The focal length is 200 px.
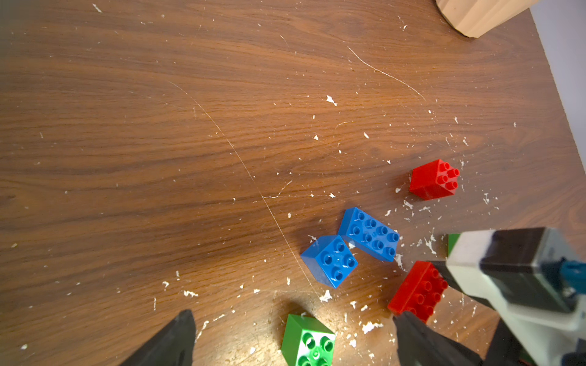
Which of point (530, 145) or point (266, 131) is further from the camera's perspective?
point (530, 145)

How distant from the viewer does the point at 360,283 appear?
22.9 cm

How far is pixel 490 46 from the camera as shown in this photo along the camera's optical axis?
41.4 centimetres

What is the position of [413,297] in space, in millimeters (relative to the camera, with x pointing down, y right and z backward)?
(100, 120, -205)

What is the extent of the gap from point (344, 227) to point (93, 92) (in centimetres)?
25.5

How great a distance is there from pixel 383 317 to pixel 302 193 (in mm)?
160

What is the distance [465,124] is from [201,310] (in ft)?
1.486

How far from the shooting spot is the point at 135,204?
170mm

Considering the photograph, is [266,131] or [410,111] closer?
[266,131]

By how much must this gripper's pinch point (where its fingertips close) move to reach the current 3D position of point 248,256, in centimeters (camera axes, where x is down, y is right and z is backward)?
(0.7, -4.2, -9.8)

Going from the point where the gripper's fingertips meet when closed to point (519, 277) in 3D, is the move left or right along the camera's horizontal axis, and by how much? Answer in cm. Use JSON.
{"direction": "right", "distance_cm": 11.2}

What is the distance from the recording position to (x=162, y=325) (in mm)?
163

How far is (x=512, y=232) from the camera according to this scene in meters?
0.120

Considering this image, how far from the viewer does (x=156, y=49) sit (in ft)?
0.645

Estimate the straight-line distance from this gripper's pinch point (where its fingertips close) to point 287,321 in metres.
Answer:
0.118

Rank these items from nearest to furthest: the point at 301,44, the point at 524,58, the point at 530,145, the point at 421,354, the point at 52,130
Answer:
the point at 421,354 < the point at 52,130 < the point at 301,44 < the point at 530,145 < the point at 524,58

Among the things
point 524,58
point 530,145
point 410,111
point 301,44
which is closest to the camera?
point 301,44

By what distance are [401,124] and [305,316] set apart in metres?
0.267

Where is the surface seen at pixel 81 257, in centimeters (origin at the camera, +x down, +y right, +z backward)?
(4.7, -15.8, -15.3)

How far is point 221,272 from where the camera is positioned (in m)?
0.183

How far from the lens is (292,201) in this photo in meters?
0.217

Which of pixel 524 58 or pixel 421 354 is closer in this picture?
pixel 421 354

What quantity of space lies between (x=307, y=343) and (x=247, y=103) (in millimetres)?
216

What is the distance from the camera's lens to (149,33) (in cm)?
19.7

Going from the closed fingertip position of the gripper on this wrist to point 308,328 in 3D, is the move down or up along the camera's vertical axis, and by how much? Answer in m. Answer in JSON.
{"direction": "down", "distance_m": 0.055}

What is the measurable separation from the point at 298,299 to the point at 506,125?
1.620ft

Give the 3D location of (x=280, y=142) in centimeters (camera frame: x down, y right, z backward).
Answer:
(-5.0, -1.3, -22.4)
